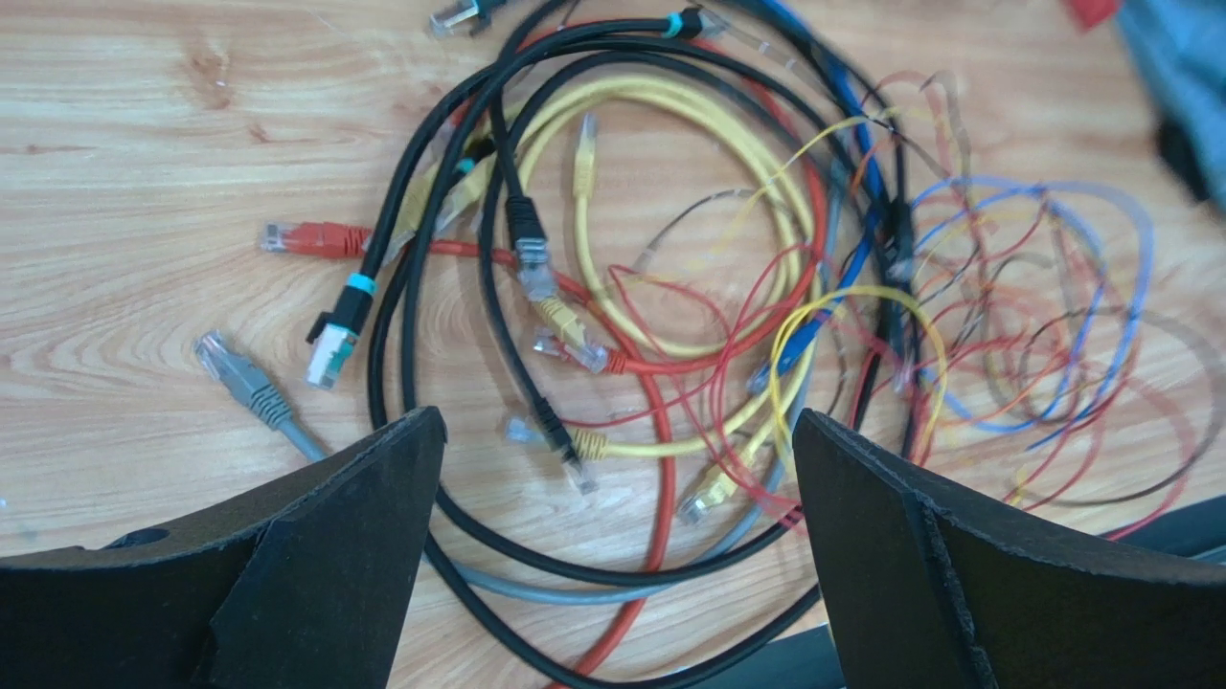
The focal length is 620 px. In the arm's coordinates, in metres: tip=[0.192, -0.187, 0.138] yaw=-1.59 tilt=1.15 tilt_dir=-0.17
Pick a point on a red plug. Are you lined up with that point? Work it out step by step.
Red plug: pixel (329, 240)
Going straight down, the gripper lands at: (524, 464)
Error right in the picture ≈ -0.087 m
Error up in the picture ≈ 0.084 m
Picture right, in the arm's axes = (cos(yaw), sin(yaw)) = (cos(-1.59), sin(-1.59)) = (-0.019, -1.000)
Picture up, in the arm's axes = (-sin(yaw), cos(yaw)) = (1.000, -0.019)
Move = error right * picture right + error up * picture up = -0.087 * (-0.019, -1.000) + 0.084 * (1.000, -0.019) = (0.086, 0.085) m
New position = tip + move = (0.192, -0.187) + (0.086, 0.085) = (0.278, -0.102) m
Length of the move = sqrt(0.086^2 + 0.085^2) = 0.121 m
Lined up (within 0.02 m)? 0.121 >= 0.02, so no
